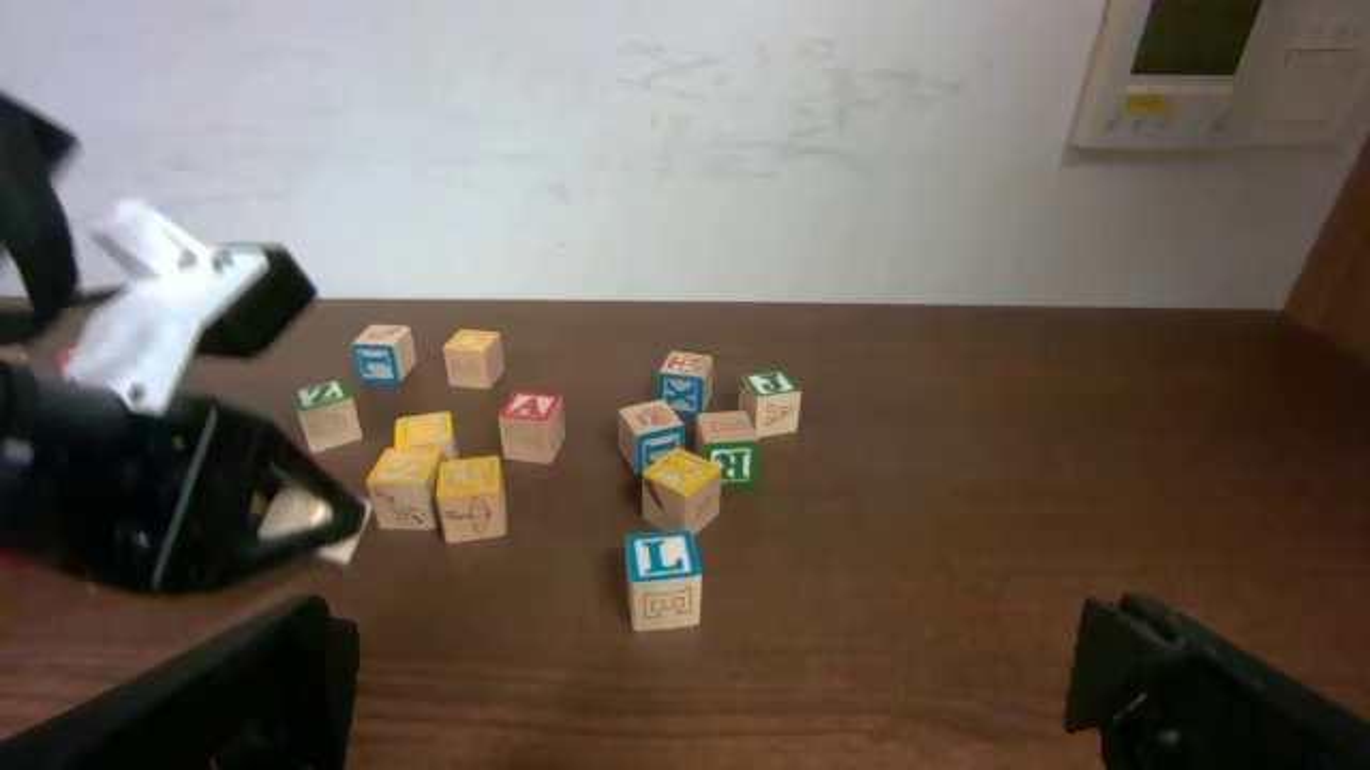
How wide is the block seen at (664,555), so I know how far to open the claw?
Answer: 3.1 cm
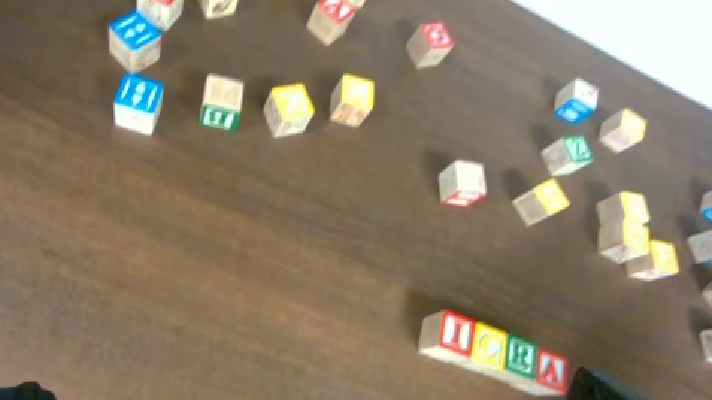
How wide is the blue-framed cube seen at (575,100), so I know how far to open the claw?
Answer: 4.1 cm
